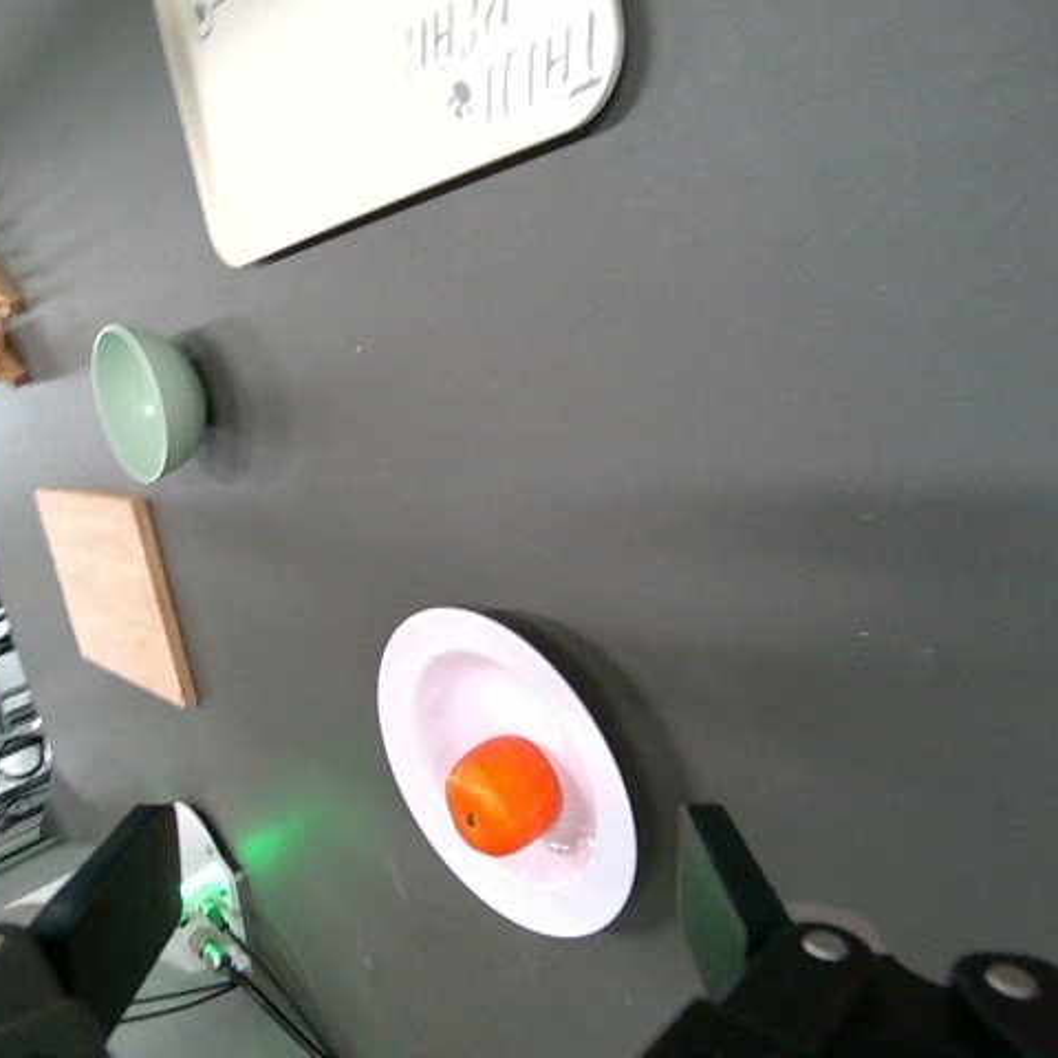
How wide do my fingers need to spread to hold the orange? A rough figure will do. It measures about 68 mm.
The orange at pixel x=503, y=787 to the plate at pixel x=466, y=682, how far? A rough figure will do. ~80 mm
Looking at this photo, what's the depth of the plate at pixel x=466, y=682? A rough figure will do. It's roughly 557 mm from the lens.
